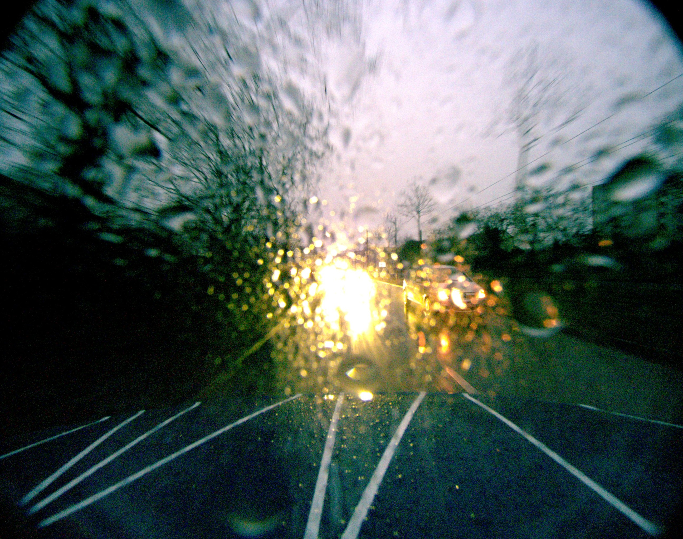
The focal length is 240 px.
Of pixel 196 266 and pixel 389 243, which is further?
pixel 389 243

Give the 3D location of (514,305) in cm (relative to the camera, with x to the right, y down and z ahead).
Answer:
(586, 115, 819)

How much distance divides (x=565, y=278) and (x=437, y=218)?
57.9 ft

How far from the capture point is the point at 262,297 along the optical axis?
418 inches

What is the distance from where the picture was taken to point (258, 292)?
1113 centimetres

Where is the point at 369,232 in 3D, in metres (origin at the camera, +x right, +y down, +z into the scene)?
(4.83, -7.13, 42.84)

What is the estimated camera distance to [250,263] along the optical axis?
16.4 metres

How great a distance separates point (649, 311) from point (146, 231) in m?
17.3

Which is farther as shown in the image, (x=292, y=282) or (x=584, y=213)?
(x=584, y=213)

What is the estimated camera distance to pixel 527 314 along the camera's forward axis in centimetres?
706

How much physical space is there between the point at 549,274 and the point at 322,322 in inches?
1246

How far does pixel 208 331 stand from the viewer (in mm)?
5201

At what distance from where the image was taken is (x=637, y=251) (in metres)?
23.1

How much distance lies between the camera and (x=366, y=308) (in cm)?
1019

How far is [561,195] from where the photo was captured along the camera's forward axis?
106ft

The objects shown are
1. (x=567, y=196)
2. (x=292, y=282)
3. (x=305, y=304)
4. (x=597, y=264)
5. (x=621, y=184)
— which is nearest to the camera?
(x=305, y=304)

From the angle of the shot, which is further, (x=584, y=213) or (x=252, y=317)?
(x=584, y=213)

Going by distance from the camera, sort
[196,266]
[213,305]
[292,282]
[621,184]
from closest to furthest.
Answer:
[213,305]
[196,266]
[292,282]
[621,184]

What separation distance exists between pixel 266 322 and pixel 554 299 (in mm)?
11667

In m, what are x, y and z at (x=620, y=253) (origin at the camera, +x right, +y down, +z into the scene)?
(28.30, -1.96, 24.48)

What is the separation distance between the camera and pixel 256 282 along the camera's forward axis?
12051 millimetres

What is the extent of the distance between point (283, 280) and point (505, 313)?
14133 mm

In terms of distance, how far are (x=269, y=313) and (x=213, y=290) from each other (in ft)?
6.97
